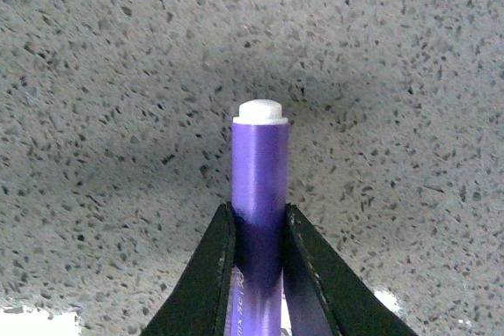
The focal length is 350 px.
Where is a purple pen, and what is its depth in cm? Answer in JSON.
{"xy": [260, 130], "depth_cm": 8.8}
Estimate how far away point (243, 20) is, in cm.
10.5
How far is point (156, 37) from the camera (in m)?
0.102
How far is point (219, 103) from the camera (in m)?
0.106
